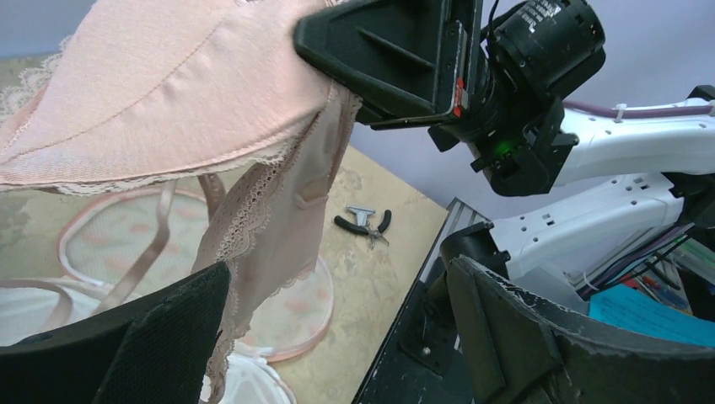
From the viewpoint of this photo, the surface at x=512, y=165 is 29.0 centimetres away.
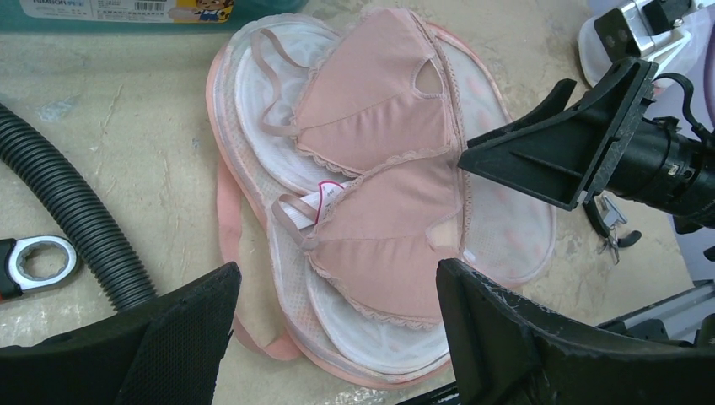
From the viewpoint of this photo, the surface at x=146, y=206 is 24.8 centimetres away.
